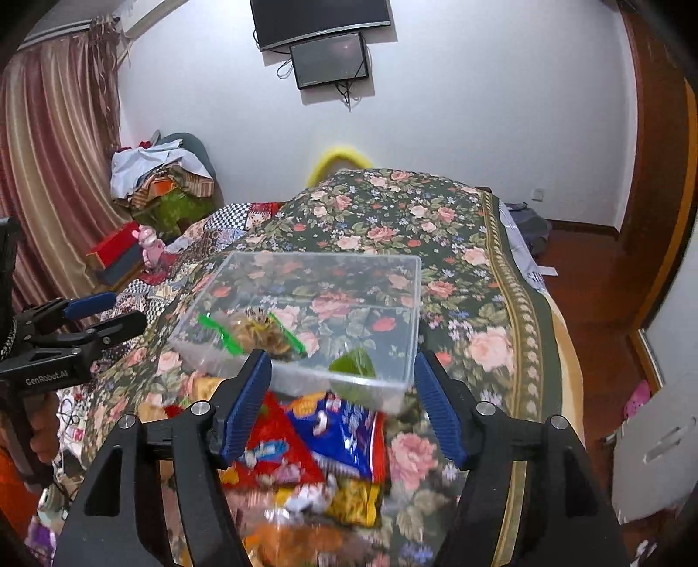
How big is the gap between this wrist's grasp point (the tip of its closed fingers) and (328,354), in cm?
17.3

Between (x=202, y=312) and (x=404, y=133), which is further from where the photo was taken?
(x=404, y=133)

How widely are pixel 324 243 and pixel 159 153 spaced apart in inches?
61.20

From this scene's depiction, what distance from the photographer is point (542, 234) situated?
1132 mm

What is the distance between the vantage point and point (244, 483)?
0.163 m

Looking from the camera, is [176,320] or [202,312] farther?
[176,320]

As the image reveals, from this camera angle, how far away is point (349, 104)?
4.028 feet

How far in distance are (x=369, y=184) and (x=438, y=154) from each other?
36.22 inches

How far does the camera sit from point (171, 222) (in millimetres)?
1349

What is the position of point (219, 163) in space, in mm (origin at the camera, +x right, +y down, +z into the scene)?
(-821, -853, 1552)

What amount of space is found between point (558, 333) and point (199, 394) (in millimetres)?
406

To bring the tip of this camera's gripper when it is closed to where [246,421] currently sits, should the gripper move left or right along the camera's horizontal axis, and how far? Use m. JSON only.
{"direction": "left", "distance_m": 0.033}

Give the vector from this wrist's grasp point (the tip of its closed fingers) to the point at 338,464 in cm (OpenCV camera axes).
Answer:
(-0.3, 9.0, 3.6)

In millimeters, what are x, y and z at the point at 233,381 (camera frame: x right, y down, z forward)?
(-38, 33, 86)

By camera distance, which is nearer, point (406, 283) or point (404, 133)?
point (406, 283)

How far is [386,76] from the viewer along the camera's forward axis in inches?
42.72

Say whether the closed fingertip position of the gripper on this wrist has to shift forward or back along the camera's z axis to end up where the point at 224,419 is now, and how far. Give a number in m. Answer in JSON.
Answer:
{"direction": "back", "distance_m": 0.062}

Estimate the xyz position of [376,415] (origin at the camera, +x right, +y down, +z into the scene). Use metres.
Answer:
(0.032, 0.115, 0.229)

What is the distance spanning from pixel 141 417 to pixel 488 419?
26.5cm

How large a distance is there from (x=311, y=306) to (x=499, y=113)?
153.0cm

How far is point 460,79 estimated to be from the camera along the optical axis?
99.9cm

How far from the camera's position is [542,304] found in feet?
0.895

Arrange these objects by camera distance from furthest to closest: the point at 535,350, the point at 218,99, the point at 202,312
the point at 218,99 > the point at 202,312 > the point at 535,350

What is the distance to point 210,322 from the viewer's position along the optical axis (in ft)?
0.863

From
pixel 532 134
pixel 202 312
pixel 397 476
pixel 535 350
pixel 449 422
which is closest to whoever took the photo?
pixel 449 422

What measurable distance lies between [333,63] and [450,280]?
1.305m

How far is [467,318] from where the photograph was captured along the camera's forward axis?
0.296m
